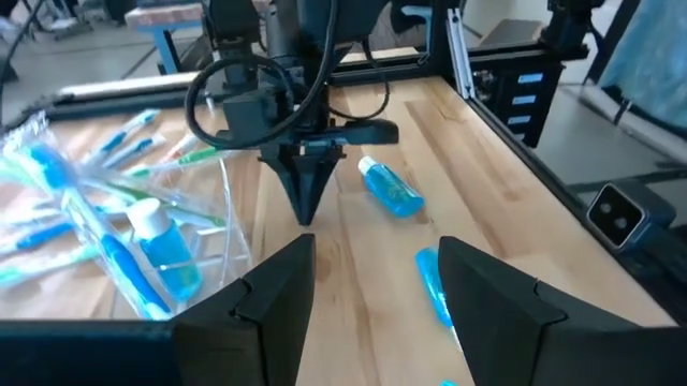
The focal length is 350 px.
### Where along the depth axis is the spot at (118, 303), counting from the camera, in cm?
30.1 cm

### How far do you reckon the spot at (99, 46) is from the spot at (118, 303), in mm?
4713 mm

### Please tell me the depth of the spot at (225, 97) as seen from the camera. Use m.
0.600 m

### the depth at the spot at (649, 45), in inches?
73.7 in

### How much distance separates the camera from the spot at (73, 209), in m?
0.195 m

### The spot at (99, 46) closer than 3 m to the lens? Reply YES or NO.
NO

